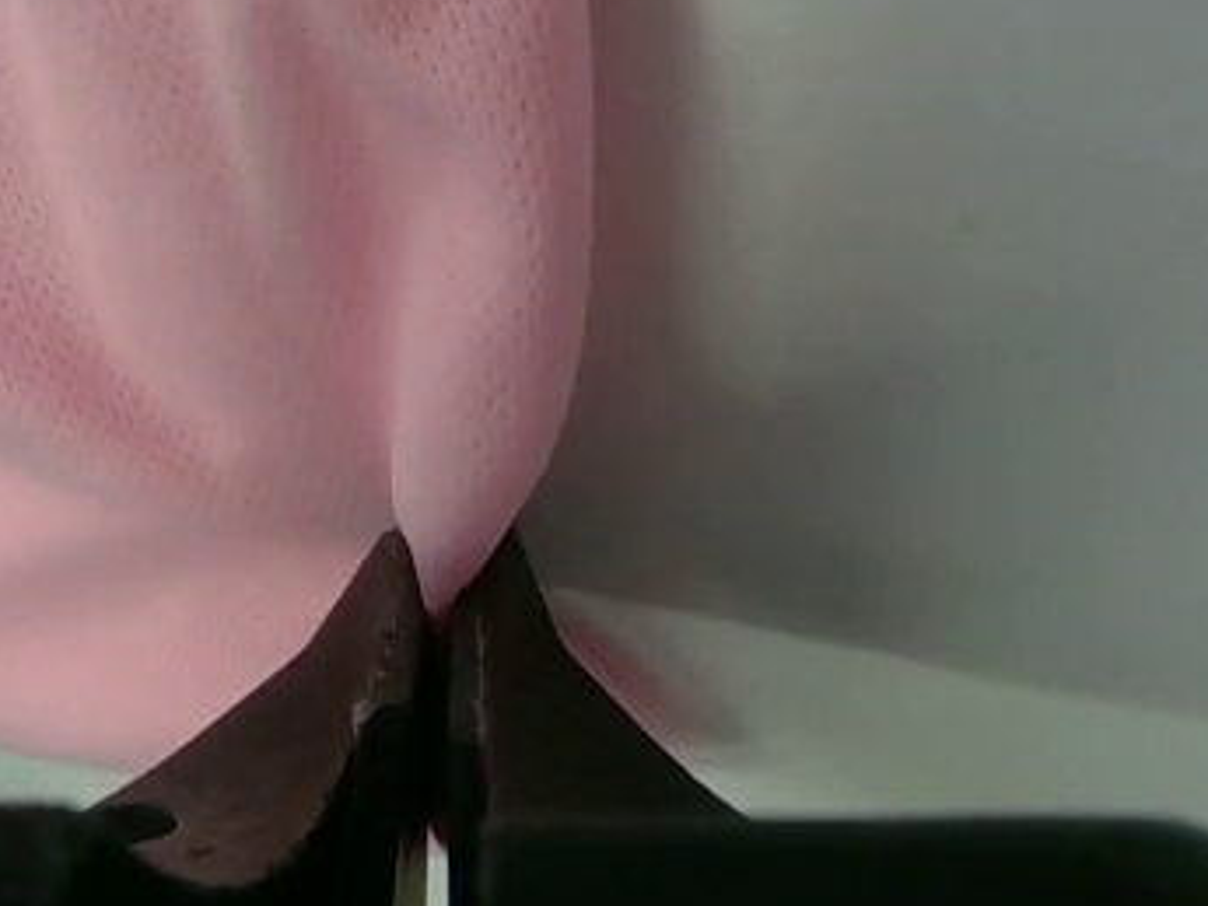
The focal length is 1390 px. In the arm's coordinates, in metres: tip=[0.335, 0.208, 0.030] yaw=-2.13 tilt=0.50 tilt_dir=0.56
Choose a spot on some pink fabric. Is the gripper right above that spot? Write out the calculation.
Pink fabric: pixel (8, 120)
Where the gripper would land: (456, 552)
Offset right in the image ≈ -0.045 m
Offset up in the image ≈ 0.045 m
Image right, in the arm's axes = (cos(yaw), sin(yaw)) = (cos(-2.13), sin(-2.13)) = (-0.531, -0.848)
Image up, in the arm's axes = (-sin(yaw), cos(yaw)) = (0.848, -0.531)
Move = offset right × image right + offset up × image up = -0.045 × (-0.531, -0.848) + 0.045 × (0.848, -0.531) = (0.062, 0.014) m
Target = tip + move = (0.335, 0.208) + (0.062, 0.014) = (0.397, 0.222) m
Distance to move = √(0.062² + 0.014²) = 0.064 m
Lined up (within 0.02 m)? 0.064 ≥ 0.02, so no
